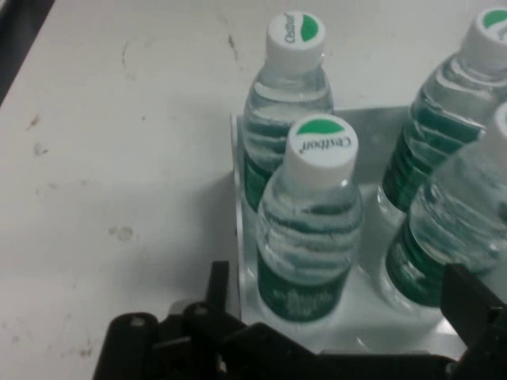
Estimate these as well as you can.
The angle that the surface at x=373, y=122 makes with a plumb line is 4°.
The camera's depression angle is 56°.
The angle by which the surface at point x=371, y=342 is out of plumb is 90°.
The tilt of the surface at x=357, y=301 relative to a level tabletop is 1°.
